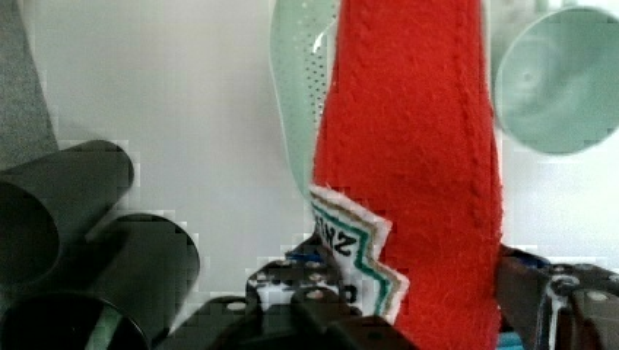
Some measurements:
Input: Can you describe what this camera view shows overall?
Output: A red felt-like object with a partly visible white label sits between dark gripper fingers, close to the camera. Behind it are a pale green item with small holes and a pale green round item on a light surface. Two dark cylinders lie at the lower left.
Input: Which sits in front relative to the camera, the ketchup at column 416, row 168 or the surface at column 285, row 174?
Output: The ketchup at column 416, row 168
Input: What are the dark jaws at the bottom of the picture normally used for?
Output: Gripping and holding objects.
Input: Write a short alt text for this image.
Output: A robotic gripper around a red fabric toy bottle, with pale green items and dark cylinders nearby.
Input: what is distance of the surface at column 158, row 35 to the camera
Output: Roughly 38.1 cm
